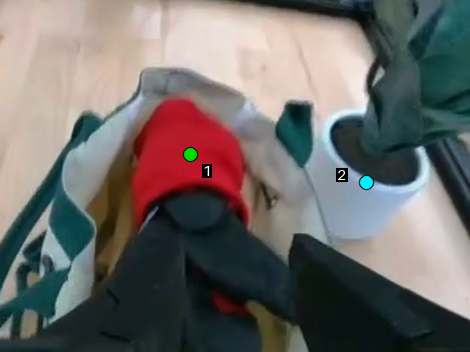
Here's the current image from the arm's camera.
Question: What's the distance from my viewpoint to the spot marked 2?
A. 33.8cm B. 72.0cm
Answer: A

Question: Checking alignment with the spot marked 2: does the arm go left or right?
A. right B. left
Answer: A

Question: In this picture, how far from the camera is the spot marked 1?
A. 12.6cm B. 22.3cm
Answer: B

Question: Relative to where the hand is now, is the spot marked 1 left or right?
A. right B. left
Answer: B

